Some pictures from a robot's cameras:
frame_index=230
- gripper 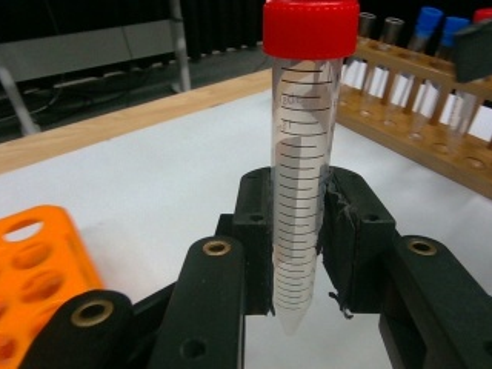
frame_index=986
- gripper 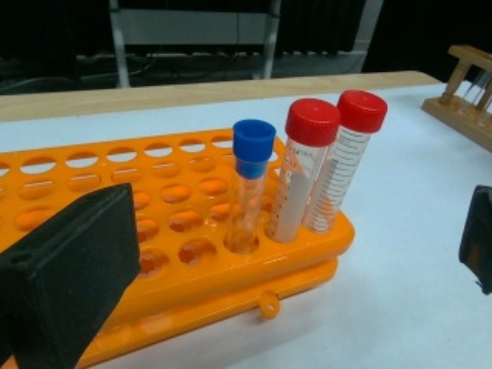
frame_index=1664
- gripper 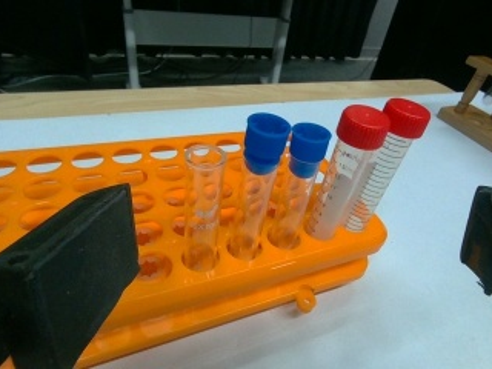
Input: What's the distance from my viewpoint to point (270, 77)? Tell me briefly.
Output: The depth is 1.881 meters.
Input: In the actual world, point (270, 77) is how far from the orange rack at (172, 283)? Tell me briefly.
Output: Roughly 1.857 meters in a straight line.
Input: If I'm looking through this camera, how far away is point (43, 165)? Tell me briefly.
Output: I'd say 0.225 meters.
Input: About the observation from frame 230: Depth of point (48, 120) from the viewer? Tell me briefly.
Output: 1.627 meters or so.
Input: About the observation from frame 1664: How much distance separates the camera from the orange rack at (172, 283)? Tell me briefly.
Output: Around 0.149 meters.
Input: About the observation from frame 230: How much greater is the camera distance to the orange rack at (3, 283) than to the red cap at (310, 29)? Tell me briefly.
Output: Something like 0.101 meters.
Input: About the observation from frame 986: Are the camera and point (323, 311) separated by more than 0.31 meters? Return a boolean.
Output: false
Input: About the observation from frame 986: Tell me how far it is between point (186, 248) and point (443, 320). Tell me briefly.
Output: My estimate is 0.163 meters.
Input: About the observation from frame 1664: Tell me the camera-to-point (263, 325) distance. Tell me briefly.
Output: Maybe 0.189 meters.
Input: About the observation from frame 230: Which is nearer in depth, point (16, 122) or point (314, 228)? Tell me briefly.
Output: Point (314, 228).
